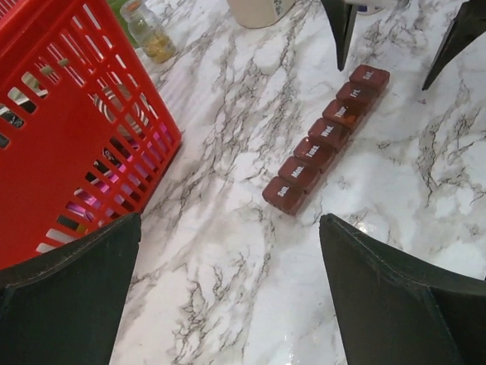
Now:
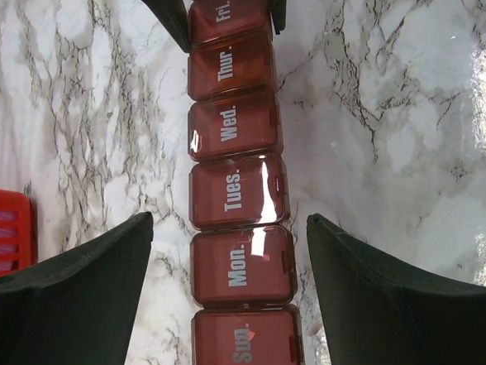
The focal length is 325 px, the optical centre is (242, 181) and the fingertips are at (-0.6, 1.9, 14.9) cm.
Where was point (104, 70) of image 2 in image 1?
[273, 92]
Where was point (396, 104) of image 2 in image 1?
[451, 183]
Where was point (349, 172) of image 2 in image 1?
[407, 207]
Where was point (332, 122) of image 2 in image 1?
[408, 177]
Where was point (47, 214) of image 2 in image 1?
[186, 153]
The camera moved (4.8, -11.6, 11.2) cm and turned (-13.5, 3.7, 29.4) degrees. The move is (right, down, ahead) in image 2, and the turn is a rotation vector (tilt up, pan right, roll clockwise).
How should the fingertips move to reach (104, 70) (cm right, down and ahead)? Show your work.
Match in image 1: (273, 92)
Lens distortion: small
With the camera's turn undone = (273, 92) rotated by (13.5, -3.7, -29.4) degrees = (182, 7)
Parallax in x = 182 − 104 = 78 px
Pixels from centre = 182 − 242 = -60 px
Depth = (focal length × move right − pixels from centre × move ahead) ÷ parallax = (325 × 4.8 − (-60) × 11.2) ÷ 78 = (1560 − (-672)) ÷ 78 = 2232 ÷ 78 = 28.6 cm
Right of the camera ≈ -12.3 cm
Down from the camera ≈ -9.9 cm
Offset = (right, down, depth) − fingertips = (-12.3, -9.9, 28.6) − (-0.6, 1.9, 14.9) = (-11.7, -11.8, 13.7) cm
Would closing now pinch that exact spot? no
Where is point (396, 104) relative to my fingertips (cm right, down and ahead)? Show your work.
Match in image 1: (451, 183)
Lens distortion: small
With the camera's turn undone = (451, 183) rotated by (13.5, -3.7, -29.4) degrees = (390, 8)
Parallax in y = 8 − 104 = -96 px
Pixels from centre = 8 − 181 = -173 px
Depth = (focal length × move down − pixels from centre × move ahead) ÷ parallax = (325 × (-11.6) − (-173) × 11.2) ÷ (-96) = (-3770 − (-1937.6)) ÷ (-96) = -1832.4 ÷ (-96) = 19.1 cm
Right of the camera = (x − centre x) × depth ÷ focal length = (396 − 242) × 19.1 ÷ 325 = 9.1 cm
Down from the camera = (y − centre y) × depth ÷ focal length = (104 − 181) × 19.1 ÷ 325 = -4.5 cm
Offset = (right, down, depth) − fingertips = (9.1, -4.5, 19.1) − (-0.6, 1.9, 14.9) = (9.7, -6.4, 4.2) cm
Would closing now pinch that exact spot? no
